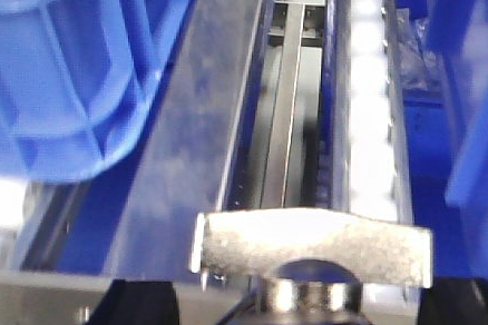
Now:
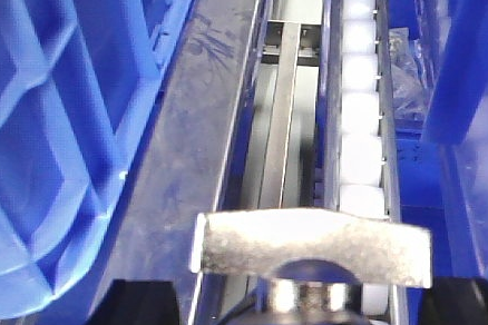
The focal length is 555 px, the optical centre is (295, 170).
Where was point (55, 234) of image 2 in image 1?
[107, 104]
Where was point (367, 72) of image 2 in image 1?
[372, 3]
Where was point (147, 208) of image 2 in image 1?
[183, 96]
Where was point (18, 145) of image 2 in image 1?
[81, 15]
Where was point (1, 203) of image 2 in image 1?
[67, 63]
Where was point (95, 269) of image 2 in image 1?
[137, 149]
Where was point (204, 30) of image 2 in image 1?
out of view
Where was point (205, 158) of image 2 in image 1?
[231, 60]
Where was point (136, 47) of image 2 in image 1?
out of view
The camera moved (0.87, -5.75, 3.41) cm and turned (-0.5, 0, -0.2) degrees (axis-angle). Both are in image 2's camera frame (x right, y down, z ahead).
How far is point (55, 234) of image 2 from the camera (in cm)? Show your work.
Match in image 1: (107, 104)
Lens distortion: small
With the camera's turn undone = (107, 104) rotated by (0.5, 0, 0.2) degrees = (107, 98)
Parallax in y = 98 - 234 = -136 px
Pixels from centre = 98 - 170 = -72 px
Depth = (focal length · move down - pixels from centre · move ahead) / parallax = (555 · (-5.75) - (-72) · 3.41) / (-136) = (-3191.25 - (-245.52)) / (-136) = -2945.73 / (-136) = 21.7 cm
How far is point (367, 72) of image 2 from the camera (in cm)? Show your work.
Match in image 1: (372, 3)
Lens distortion: small
With the camera's turn undone = (372, 3) rotated by (0.5, 0, 0.2) degrees = (373, -2)
Parallax in y = -2 - 72 = -74 px
Pixels from centre = -2 - 170 = -172 px
Depth = (focal length · move down - pixels from centre · move ahead) / parallax = (555 · (-5.75) - (-172) · 3.41) / (-74) = (-3191.25 - (-586.52)) / (-74) = -2604.73 / (-74) = 35.2 cm
